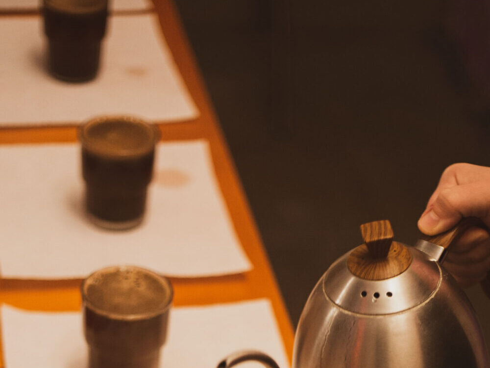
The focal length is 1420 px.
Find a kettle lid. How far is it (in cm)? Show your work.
Pixel: (381, 274)
Edge pixels: (323, 280), (439, 269)
Apparent span = sqrt((439 - 323)^2 + (280 - 269)^2) = 117 px
Actual span: about 8.8 cm
Depth = focal length * actual span / apparent span = 1420 * 8.8 / 117 = 106.8 cm
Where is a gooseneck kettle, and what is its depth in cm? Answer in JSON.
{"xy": [389, 367], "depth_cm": 105.7}
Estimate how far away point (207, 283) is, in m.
1.437
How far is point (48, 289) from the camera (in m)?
1.388
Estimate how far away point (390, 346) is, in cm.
105.6
